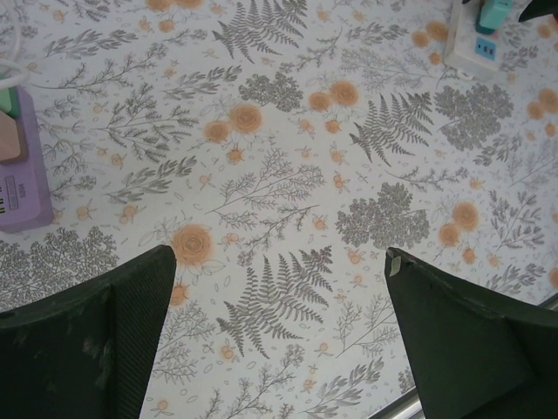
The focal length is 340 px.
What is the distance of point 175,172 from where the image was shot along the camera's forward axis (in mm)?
400

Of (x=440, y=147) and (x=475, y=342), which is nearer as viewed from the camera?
(x=475, y=342)

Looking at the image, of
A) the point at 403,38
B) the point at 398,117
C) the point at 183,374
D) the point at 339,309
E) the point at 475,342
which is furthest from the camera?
the point at 403,38

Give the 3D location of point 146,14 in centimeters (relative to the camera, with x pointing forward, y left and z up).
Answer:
(44.3, 16.9, 25.6)

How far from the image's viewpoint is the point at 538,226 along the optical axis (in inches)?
19.26

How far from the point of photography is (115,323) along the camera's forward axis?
96mm

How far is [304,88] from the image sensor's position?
0.465 metres

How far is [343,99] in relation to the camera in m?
0.474

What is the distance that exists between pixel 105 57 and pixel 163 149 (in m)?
0.140

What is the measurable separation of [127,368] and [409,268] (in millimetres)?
98

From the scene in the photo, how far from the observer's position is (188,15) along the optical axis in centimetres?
45.6

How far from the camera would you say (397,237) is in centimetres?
43.8

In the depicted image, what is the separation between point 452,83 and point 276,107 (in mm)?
289

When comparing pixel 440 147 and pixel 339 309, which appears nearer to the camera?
pixel 339 309

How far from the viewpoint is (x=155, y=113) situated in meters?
0.413

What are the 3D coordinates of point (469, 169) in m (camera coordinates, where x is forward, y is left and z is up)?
(0.489, -0.279, 0.058)

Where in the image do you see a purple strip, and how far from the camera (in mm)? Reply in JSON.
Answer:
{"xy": [22, 167], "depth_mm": 337}

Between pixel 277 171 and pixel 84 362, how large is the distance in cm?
35.8
